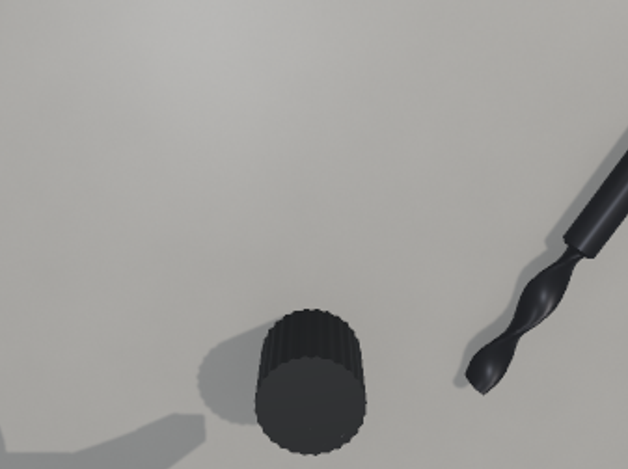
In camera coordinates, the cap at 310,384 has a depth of 19.6 cm.
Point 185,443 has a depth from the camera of 23.3 cm.
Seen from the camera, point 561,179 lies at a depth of 21.1 cm.
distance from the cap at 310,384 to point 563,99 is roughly 8.7 cm
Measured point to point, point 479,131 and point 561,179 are 2.3 cm apart.
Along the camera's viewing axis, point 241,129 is 20.8 cm out.
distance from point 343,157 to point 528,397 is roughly 8.0 cm
